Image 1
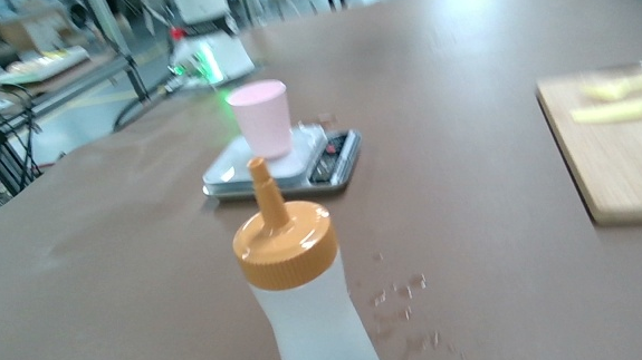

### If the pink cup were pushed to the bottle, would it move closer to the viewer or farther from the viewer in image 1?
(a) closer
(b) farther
(a) closer

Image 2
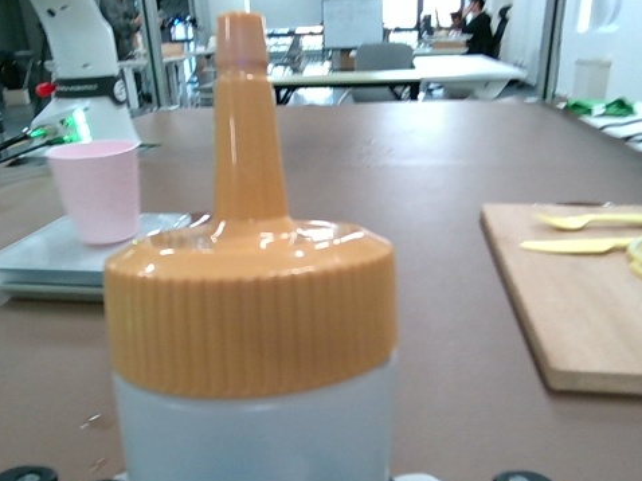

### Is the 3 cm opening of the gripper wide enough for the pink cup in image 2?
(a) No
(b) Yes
(a) No

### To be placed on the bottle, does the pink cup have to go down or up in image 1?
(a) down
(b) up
(a) down

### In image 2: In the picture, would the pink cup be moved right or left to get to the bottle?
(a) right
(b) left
(a) right

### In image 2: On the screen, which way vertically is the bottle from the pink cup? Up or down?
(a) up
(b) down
(b) down

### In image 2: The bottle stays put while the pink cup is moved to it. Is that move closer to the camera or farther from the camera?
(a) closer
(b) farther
(a) closer

